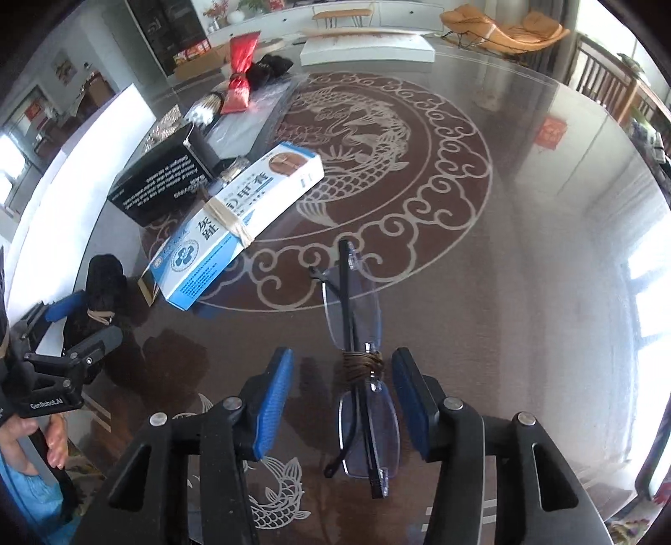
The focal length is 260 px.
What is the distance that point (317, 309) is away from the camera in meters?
0.15

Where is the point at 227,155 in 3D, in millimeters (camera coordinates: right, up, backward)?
(-105, 124, -204)

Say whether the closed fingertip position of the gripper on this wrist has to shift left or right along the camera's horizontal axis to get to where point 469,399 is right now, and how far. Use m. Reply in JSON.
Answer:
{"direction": "right", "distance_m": 0.073}

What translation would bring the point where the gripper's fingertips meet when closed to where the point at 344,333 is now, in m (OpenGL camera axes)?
(0.001, 0.011, -0.012)

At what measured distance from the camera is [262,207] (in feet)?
0.53

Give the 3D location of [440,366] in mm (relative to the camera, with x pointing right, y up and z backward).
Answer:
(57, -44, -134)

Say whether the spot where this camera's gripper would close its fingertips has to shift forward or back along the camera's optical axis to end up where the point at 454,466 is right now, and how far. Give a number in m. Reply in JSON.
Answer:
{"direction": "back", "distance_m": 0.079}

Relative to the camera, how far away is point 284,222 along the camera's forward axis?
0.589 ft

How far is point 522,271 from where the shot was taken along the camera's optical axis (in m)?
0.15

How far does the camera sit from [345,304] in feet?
0.49

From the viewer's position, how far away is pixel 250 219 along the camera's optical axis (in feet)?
0.52

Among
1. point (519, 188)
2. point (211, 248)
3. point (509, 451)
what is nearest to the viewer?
point (509, 451)

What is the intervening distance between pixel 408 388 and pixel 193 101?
20.02 inches

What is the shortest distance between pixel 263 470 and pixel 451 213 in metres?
0.21

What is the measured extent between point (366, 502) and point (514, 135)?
34.5cm

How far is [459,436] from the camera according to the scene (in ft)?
0.20

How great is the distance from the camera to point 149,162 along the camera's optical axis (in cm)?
14.6

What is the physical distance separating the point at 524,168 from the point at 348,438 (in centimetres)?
26.2

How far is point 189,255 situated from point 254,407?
0.12 metres

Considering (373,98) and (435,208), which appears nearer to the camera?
(435,208)

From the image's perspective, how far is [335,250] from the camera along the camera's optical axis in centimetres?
16.7

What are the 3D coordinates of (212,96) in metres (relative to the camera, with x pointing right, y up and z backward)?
(-0.167, 0.253, -0.241)

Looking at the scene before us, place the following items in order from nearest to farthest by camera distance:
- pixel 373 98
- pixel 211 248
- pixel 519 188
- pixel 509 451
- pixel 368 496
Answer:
1. pixel 509 451
2. pixel 368 496
3. pixel 211 248
4. pixel 519 188
5. pixel 373 98

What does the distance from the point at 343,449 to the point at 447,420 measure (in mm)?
78

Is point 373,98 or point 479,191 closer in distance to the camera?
point 479,191

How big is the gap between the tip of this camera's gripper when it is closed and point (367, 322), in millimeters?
29

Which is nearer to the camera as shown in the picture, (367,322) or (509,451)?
(509,451)
